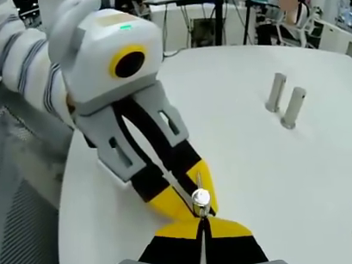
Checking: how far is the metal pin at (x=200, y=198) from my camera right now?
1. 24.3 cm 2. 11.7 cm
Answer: 2
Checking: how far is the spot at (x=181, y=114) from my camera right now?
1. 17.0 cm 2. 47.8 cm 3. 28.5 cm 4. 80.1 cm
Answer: 3
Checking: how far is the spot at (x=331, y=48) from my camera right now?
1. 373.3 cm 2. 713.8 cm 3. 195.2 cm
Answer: 3
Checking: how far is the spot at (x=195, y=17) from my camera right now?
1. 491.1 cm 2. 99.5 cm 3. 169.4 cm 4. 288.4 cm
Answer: 3
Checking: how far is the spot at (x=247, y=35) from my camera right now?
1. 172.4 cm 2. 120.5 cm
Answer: 1
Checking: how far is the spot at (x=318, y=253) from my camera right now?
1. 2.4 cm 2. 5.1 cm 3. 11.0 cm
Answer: 3
